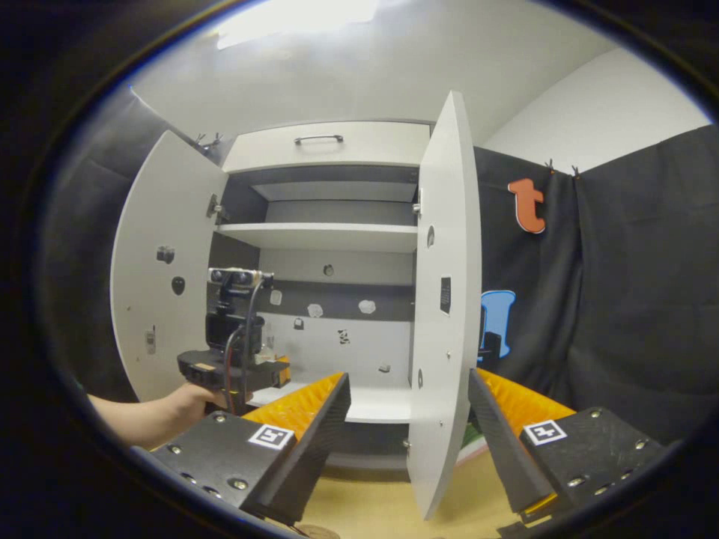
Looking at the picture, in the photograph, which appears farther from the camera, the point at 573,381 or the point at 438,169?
the point at 573,381

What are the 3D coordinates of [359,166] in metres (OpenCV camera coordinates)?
(-0.009, -0.247, 0.469)

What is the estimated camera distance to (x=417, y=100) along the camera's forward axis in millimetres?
1540

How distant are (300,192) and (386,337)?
1.760 feet

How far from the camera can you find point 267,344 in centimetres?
69.7

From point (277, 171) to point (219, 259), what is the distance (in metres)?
0.27

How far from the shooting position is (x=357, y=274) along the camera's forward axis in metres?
0.69

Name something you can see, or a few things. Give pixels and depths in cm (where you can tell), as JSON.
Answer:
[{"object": "handle", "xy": [320, 138], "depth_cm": 46.0}, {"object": "green-rinded toy slice", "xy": [476, 443], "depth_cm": 48.6}, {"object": "wooden table", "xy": [375, 512]}]

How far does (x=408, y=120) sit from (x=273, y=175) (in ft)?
1.16

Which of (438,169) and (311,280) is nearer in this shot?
(438,169)

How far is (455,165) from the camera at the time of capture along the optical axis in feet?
0.66

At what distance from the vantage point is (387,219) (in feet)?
2.33

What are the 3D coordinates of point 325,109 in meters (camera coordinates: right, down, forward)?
(-0.400, -1.626, 1.716)

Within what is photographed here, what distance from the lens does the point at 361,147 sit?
0.46 meters

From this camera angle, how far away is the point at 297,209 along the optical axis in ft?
2.41

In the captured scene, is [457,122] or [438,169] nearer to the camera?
[457,122]

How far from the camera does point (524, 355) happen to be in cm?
69.5

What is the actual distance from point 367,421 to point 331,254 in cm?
50.8
